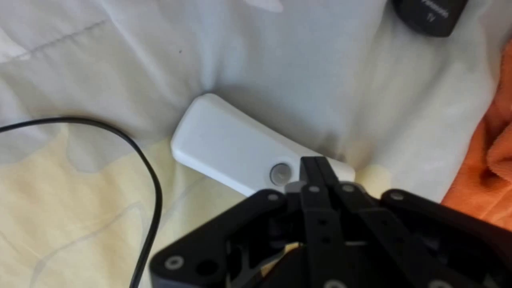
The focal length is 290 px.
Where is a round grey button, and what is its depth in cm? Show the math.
Location: (281, 174)
Edge pixels: (275, 184), (285, 163)
Size in pixels = √((285 − 275)² + (184 − 163)²) = 23 px
True size ≈ 1.5 cm
Distance from the camera = focal length × true size / size in pixels = 290 × 1.5 / 23 = 18.9 cm
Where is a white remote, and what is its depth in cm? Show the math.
Location: (232, 140)
Edge pixels: (224, 183), (259, 122)
Size in pixels = √((259 − 224)² + (183 − 122)²) = 70 px
True size ≈ 4.4 cm
Distance from the camera = focal length × true size / size in pixels = 290 × 4.4 / 70 = 18.2 cm
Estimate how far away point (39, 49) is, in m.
0.152
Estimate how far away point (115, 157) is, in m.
0.181
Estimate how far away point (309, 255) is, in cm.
8.0
